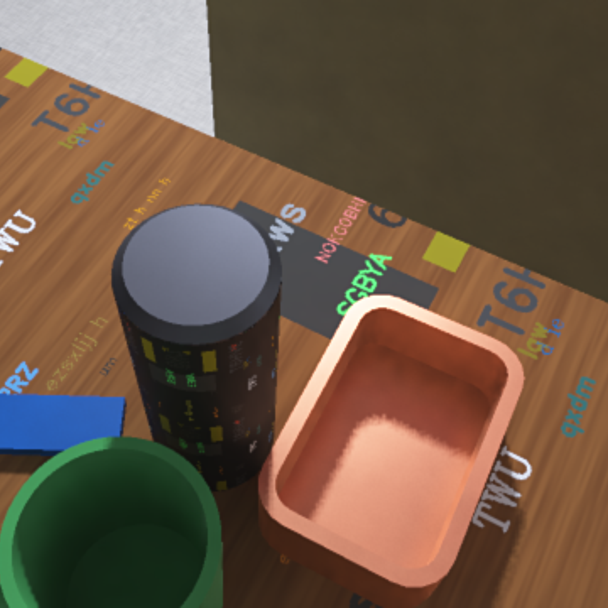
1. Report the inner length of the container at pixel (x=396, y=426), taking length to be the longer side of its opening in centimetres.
10.1 cm
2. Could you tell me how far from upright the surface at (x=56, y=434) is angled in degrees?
90°
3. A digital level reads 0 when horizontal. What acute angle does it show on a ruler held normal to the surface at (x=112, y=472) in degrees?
1°
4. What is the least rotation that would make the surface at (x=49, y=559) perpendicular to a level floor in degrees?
2°
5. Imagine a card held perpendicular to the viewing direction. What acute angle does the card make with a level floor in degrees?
33°
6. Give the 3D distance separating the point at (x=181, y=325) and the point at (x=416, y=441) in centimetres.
15.8 cm
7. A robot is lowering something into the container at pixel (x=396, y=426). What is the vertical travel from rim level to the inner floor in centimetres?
3.2 cm
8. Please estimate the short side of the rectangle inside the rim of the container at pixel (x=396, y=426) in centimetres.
6.5 cm
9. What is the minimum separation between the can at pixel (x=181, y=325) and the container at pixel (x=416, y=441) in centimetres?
0.5 cm
